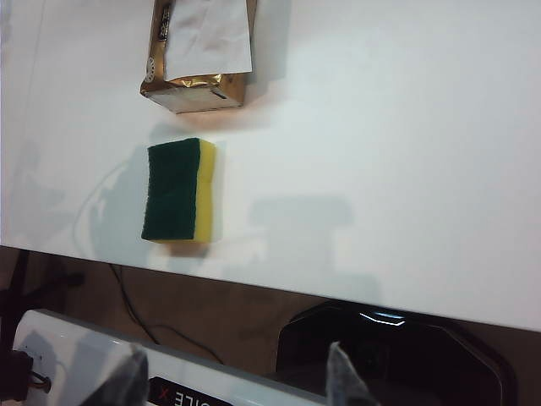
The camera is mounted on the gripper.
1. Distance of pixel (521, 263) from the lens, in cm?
25.2
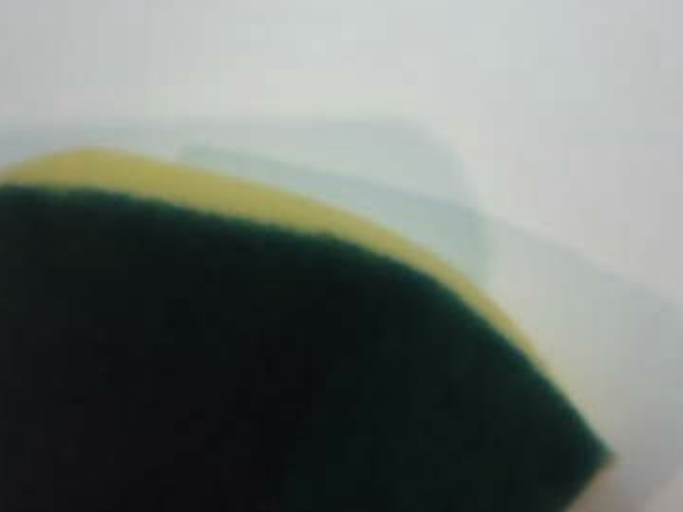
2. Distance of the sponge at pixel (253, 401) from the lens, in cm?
8.5
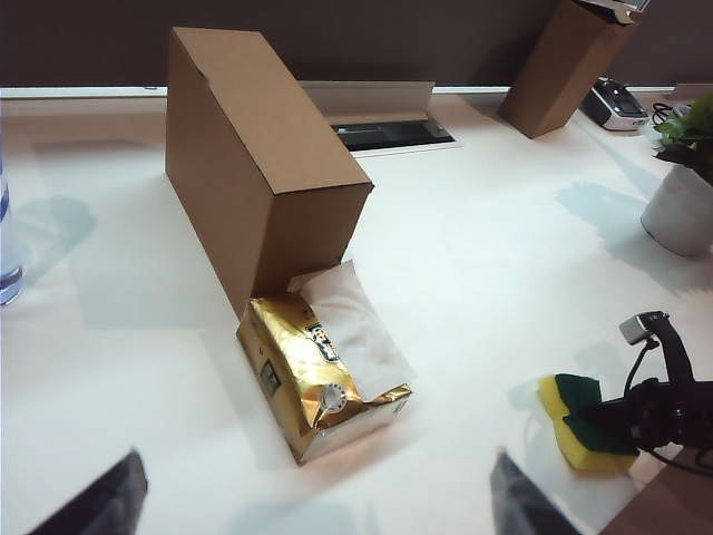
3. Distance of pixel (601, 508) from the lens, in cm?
48.9
